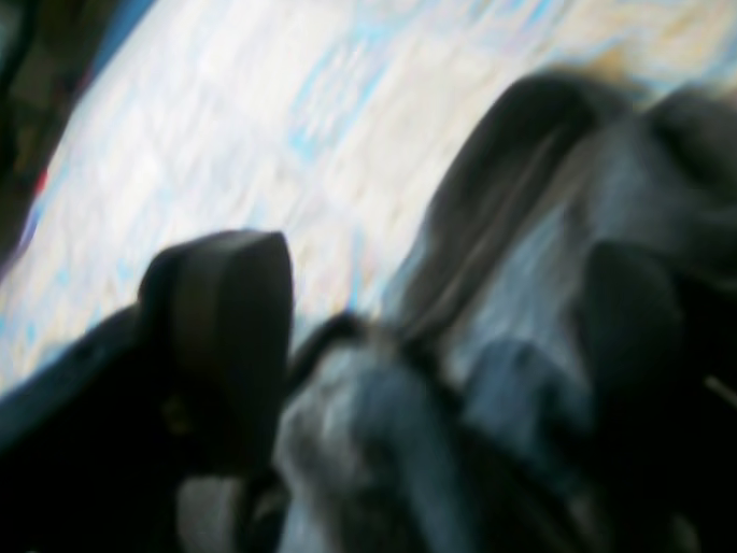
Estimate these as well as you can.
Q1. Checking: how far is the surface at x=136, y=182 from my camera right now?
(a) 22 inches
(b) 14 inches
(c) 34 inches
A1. a

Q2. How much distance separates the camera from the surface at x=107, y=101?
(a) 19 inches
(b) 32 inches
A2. b

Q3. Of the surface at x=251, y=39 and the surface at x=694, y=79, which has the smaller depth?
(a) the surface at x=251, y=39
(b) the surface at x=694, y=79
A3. b

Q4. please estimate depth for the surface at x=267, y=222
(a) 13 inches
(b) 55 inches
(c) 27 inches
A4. a

